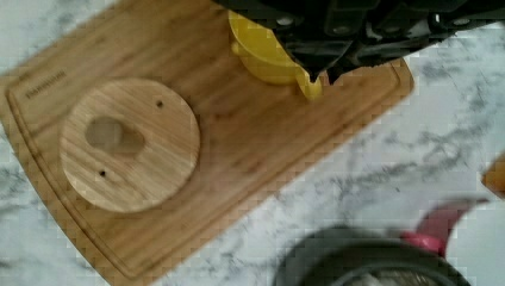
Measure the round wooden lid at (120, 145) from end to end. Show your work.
Physical size: about 14.2 cm
Edge pixels: (61, 145), (199, 145)
Size in pixels = 199 - 61 = 138 px
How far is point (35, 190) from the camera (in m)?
0.40
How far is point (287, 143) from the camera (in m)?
0.41
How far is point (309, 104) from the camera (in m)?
0.42
